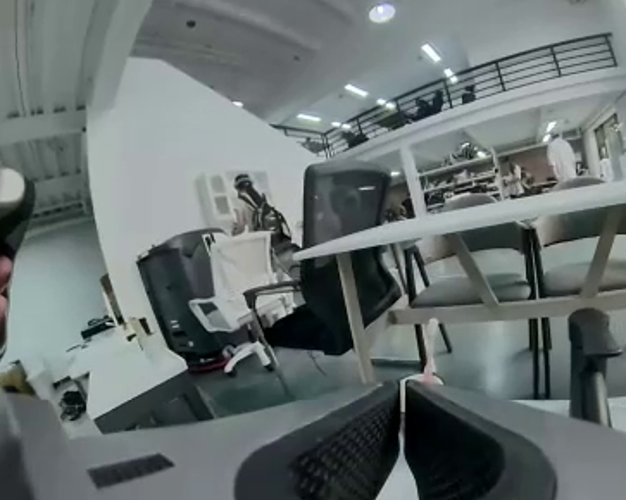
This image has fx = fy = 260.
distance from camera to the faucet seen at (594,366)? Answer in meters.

0.127 meters

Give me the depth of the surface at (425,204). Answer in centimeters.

519.3 centimeters

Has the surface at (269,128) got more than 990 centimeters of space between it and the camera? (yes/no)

No

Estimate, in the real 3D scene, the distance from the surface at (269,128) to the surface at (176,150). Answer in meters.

1.762 meters

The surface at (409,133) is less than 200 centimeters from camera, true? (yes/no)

No

